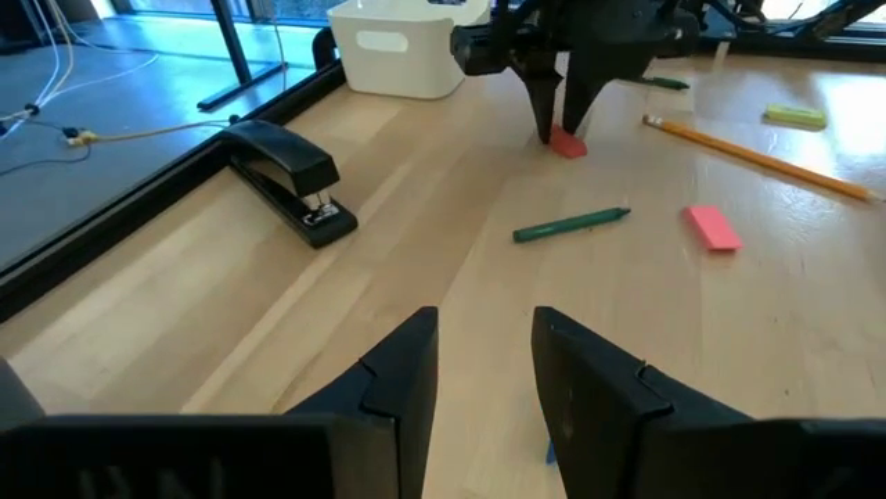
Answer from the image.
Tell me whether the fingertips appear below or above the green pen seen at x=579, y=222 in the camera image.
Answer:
below
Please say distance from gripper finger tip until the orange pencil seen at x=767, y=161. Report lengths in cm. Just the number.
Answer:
36
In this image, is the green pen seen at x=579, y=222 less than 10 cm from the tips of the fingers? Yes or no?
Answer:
no
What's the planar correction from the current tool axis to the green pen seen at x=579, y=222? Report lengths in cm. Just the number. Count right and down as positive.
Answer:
(8, 3)
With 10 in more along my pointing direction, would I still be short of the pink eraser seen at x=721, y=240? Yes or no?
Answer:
no
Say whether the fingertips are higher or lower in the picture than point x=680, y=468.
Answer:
higher
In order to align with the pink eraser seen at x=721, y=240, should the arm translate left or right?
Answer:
right
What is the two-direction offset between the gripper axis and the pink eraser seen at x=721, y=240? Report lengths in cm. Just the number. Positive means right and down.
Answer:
(17, 3)
